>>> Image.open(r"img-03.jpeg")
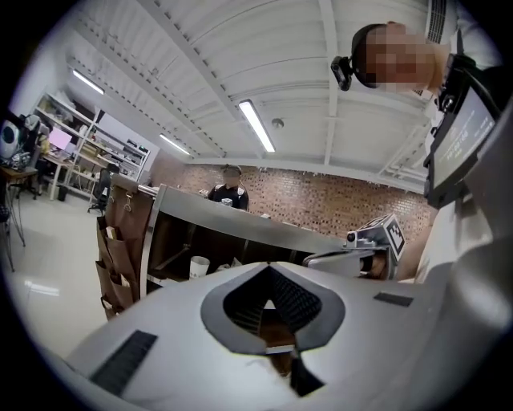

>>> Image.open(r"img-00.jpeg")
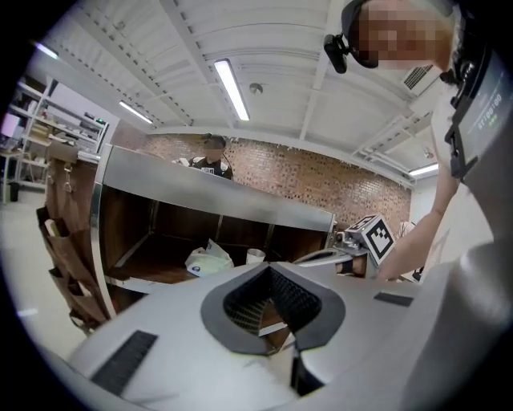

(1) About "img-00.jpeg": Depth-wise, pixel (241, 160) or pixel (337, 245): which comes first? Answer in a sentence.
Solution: In the depth comparison of pixel (241, 160) and pixel (337, 245), the closer one is pixel (337, 245).
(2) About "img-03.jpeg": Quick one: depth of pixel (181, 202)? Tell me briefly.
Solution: The depth at pixel (181, 202) is 1.0 ft.
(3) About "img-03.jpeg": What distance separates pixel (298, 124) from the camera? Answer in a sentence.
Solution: Seen from the camera, pixel (298, 124) lies at a depth of 6.0 ft.
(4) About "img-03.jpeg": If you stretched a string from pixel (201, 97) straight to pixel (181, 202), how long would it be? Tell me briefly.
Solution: Going straight from pixel (201, 97) to pixel (181, 202) covers 8.1 ft.
